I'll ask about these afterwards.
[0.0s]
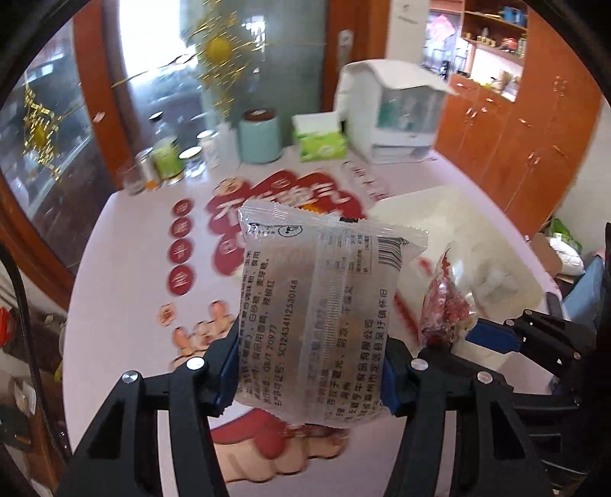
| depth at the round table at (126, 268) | 0.365 m |
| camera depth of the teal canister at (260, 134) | 0.502 m |
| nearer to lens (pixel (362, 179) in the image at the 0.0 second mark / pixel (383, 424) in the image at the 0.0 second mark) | Pixel (383, 424) in the image at the 0.0 second mark |
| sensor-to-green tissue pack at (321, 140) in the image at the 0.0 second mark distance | 0.544 m |
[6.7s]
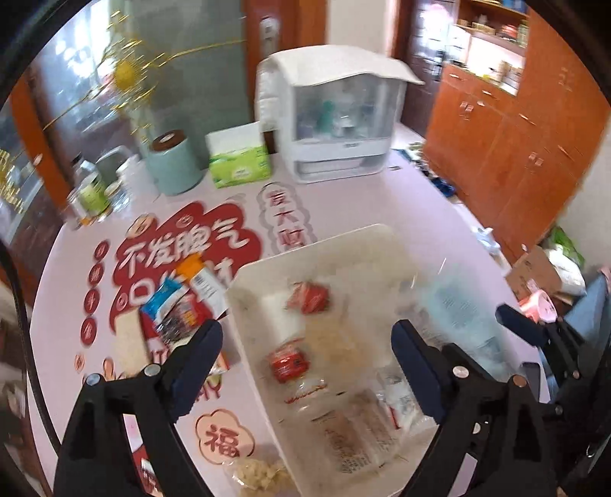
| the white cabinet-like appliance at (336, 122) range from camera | 0.397 m |
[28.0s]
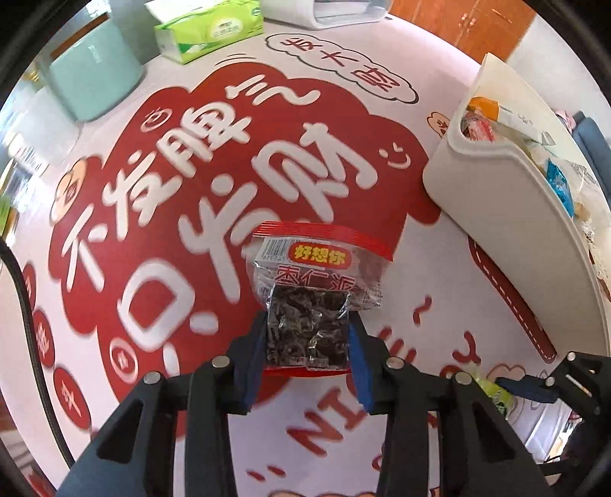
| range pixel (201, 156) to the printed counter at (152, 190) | 0.044 m |
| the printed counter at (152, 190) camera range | 0.140 m |
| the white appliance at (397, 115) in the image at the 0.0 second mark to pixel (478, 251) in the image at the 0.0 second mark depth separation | 0.097 m |
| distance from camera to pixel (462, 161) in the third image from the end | 1.614 m |
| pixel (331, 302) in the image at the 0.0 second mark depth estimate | 0.090 m |
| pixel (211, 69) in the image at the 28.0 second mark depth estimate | 0.182 m |
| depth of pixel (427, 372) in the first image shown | 0.066 m |
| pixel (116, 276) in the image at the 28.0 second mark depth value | 0.124 m |
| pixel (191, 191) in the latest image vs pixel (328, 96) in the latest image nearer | Pixel (191, 191) in the latest image |
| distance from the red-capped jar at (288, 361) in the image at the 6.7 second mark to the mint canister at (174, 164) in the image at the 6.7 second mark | 0.448 m |
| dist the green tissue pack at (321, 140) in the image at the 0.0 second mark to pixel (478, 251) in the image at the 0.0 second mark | 0.452 m |
